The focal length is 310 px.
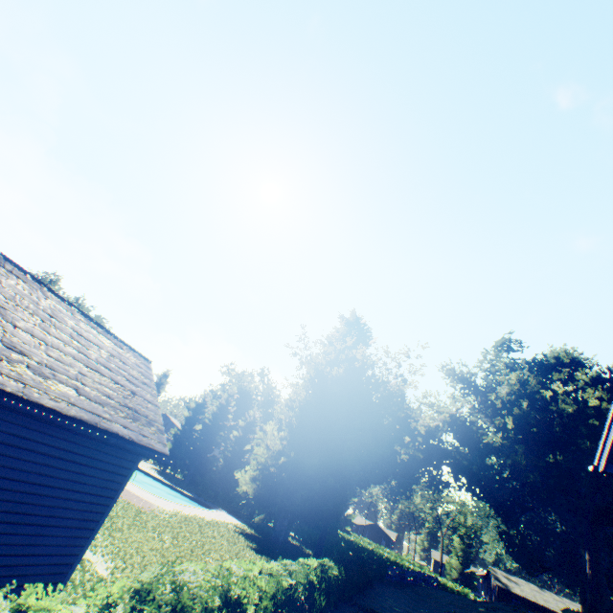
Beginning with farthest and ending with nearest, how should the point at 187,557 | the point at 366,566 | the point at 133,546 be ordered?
the point at 366,566 → the point at 187,557 → the point at 133,546

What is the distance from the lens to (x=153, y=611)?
506cm

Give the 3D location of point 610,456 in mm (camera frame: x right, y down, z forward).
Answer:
(8953, 4413, 9023)

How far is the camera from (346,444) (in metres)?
30.8

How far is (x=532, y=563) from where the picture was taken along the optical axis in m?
45.1

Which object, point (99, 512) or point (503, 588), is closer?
point (99, 512)

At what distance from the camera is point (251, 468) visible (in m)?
28.8

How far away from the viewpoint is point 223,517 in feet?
91.7

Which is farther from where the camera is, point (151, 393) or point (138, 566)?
point (138, 566)

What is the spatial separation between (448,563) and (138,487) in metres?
79.3

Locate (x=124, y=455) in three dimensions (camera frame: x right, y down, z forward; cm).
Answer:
(-452, 371, 763)

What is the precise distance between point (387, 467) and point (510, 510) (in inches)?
702

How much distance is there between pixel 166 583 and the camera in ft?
17.9

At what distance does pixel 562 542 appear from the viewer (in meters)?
43.5

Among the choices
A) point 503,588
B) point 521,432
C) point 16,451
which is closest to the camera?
point 16,451

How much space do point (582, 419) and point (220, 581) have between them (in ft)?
144

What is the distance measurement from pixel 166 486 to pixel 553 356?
48.3m

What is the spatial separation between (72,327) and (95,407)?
236 cm

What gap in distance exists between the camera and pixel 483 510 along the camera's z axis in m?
52.9

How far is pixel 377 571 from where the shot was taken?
31.3 meters

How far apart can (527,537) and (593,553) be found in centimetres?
1735

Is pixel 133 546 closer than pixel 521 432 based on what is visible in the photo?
Yes

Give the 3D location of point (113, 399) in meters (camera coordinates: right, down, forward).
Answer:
(-4.86, 2.35, 7.71)
